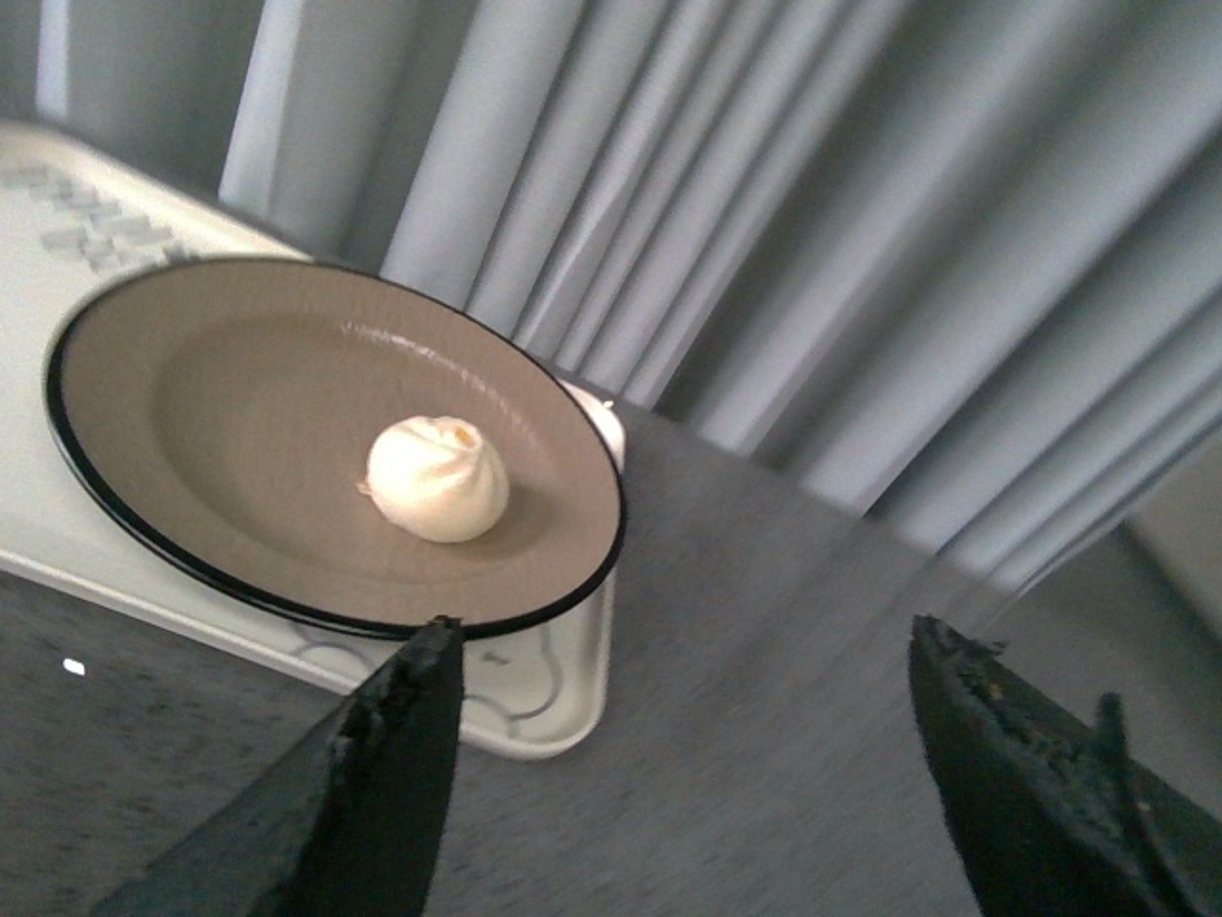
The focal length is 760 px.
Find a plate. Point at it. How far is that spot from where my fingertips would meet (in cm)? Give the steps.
Where the fingertips would meet: at (671, 638), depth ~ 10.0 cm
Plate: at (222, 392), depth ~ 32.0 cm
Forward = object depth - fingertip depth = 32.0 - 10.0 = 22.0 cm
Right of the fingertips ~ -17.3 cm
Down from the fingertips ~ -5.4 cm
Distance = sqrt(forward**2 + right**2 + down**2) = sqrt(22.0**2 + (-17.3)**2 + (-5.4)**2) = 28.5 cm
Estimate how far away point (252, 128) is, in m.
0.462
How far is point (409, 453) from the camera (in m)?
0.305
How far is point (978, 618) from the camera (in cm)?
55.5
